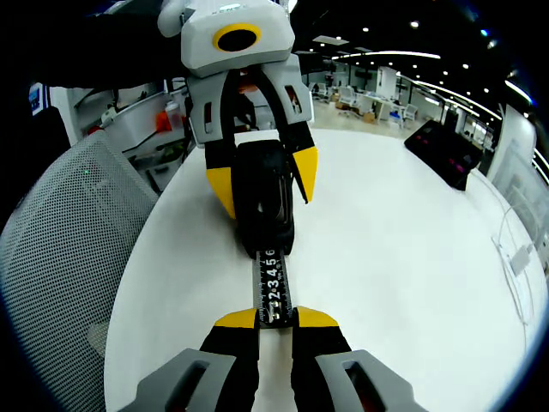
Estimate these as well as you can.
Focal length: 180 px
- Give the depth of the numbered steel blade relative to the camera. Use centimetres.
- About 12.8 centimeters.
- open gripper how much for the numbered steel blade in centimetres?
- About 2.6 centimeters.
